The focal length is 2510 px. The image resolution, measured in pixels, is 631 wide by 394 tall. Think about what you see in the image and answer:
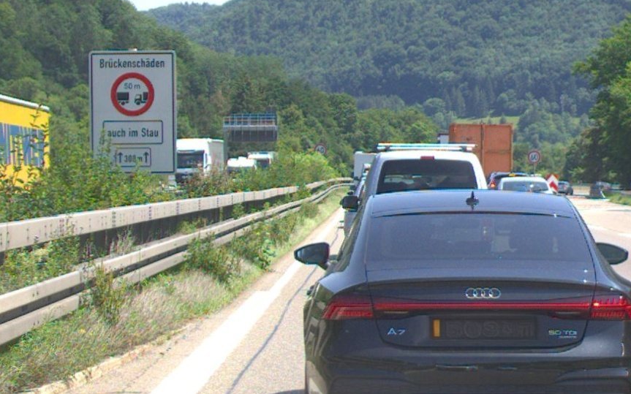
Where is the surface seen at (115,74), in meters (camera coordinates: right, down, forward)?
(-3.25, -1.98, 41.03)

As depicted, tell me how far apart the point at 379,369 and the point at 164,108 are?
28709 millimetres

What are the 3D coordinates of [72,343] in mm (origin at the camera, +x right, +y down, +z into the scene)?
(-1638, 985, 16950)

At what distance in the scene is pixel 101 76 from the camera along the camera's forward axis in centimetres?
4103

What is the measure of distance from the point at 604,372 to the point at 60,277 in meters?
6.17

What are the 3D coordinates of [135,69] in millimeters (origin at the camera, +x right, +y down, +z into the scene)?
(-2929, -2068, 41032)

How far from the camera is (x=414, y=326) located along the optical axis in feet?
41.2

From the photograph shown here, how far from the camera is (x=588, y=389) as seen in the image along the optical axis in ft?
40.6

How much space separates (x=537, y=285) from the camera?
12.4 metres

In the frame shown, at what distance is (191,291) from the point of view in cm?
2601

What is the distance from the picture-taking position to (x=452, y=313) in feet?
41.0

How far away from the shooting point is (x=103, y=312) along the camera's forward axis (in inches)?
772

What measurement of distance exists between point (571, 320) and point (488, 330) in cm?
42

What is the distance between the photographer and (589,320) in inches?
492

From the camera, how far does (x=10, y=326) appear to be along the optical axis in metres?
15.7

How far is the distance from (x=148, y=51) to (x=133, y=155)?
5.58ft
